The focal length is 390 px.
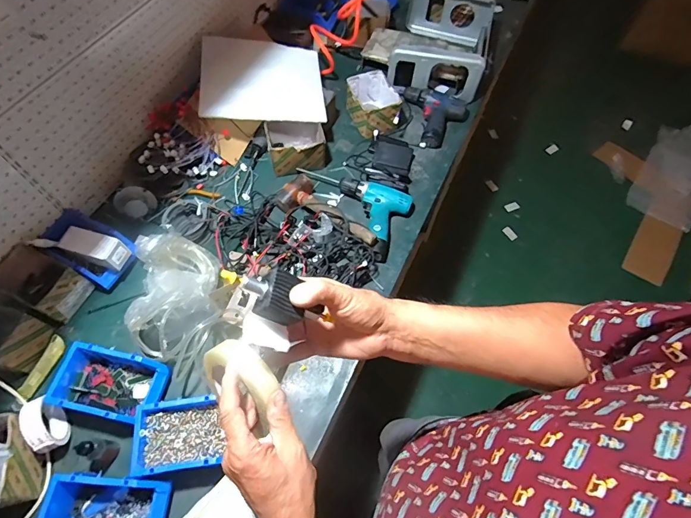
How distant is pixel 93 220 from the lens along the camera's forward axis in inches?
33.80

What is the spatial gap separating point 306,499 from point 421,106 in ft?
3.525

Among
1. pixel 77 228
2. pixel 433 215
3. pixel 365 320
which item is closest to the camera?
pixel 365 320

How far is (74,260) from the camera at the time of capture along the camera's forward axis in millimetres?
823

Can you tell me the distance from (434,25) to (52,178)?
1211mm

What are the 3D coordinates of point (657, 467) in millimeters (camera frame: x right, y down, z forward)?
(160, 107, 207)

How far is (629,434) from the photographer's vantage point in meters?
0.228

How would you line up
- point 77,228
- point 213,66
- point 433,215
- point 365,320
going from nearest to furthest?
point 365,320
point 77,228
point 213,66
point 433,215

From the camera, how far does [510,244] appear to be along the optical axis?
1850mm

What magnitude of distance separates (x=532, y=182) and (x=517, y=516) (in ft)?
6.755

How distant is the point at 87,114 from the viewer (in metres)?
0.837

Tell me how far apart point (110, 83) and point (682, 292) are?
2.224 metres

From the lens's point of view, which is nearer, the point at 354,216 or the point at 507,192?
the point at 354,216

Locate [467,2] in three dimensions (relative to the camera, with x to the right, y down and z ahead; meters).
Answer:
(0.377, -0.800, 1.241)

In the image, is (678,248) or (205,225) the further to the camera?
(678,248)

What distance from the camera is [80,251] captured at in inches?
31.12

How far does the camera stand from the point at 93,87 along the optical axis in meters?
0.819

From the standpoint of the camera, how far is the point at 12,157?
28.66 inches

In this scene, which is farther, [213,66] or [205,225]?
[213,66]

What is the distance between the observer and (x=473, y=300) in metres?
1.766

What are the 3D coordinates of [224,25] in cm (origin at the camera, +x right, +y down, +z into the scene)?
(-35.0, -67.0, 111.1)

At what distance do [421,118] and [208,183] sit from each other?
24.81 inches

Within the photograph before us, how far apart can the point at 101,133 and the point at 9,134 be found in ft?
0.658
